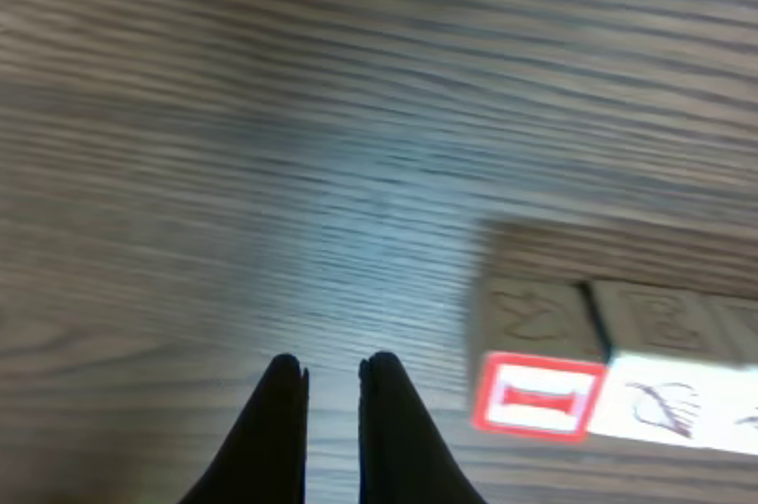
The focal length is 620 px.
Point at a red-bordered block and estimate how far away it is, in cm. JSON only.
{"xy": [539, 393], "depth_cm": 15.7}
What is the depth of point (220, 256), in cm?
18.9
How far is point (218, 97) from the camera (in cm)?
16.3
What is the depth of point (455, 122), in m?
0.157
